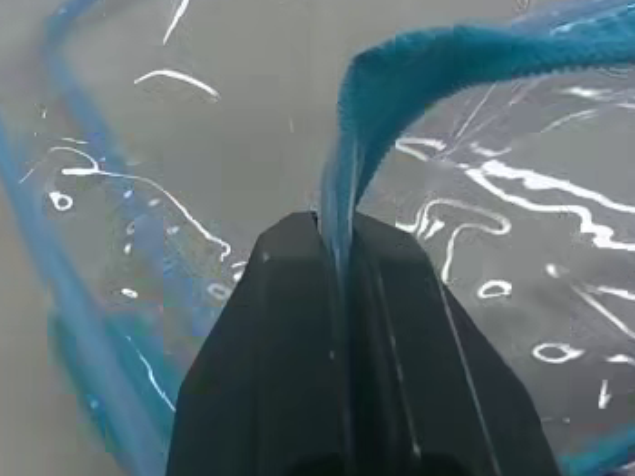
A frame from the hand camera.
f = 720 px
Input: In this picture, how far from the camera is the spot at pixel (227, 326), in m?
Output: Somewhere near 0.071 m.
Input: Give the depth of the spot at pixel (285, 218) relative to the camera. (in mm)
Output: 86 mm from the camera.
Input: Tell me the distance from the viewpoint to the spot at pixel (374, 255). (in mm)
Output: About 77 mm.
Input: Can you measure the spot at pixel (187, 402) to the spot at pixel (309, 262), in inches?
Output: Looks like 0.8 in.
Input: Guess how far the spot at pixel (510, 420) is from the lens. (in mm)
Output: I'd say 64 mm.
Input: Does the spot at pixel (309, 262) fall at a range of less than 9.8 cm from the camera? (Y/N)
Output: Y
